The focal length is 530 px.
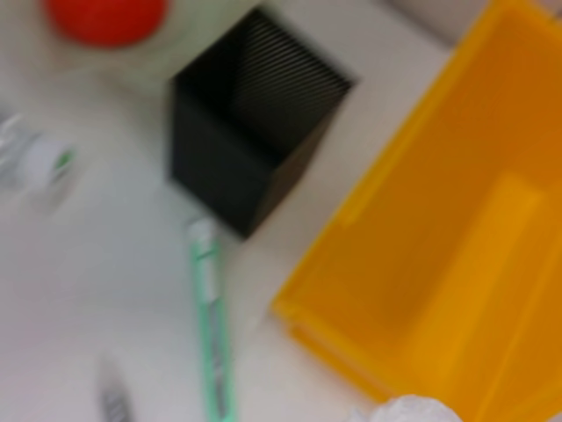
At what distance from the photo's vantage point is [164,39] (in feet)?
1.352

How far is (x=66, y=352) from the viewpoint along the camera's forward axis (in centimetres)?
31.4

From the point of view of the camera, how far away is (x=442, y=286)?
380 mm

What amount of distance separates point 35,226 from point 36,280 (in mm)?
36

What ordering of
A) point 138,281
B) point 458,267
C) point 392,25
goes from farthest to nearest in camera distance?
point 392,25 → point 458,267 → point 138,281

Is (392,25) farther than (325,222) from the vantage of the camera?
Yes

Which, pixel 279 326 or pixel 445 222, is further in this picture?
pixel 445 222

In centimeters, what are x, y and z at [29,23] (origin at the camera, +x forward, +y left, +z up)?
(39.0, 18.7, 13.7)

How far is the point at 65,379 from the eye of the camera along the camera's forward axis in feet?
1.011

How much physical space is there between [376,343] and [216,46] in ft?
0.696

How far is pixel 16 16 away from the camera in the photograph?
15.28 inches

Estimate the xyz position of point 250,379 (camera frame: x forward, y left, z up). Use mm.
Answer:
(328, 22, -103)

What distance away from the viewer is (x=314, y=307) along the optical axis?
13.96 inches

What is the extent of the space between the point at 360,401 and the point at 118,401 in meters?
0.147

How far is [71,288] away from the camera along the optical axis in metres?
0.329

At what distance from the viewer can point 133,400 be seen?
0.311m

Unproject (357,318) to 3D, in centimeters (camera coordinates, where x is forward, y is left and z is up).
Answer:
(35.8, -4.8, -7.1)

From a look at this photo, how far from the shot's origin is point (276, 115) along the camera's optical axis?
0.361 m

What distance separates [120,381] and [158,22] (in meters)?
0.261

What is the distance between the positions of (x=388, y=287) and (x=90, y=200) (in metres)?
0.209

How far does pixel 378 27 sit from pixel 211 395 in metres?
0.329

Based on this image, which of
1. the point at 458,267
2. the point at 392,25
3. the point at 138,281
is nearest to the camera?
the point at 138,281

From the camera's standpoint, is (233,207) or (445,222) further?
(445,222)
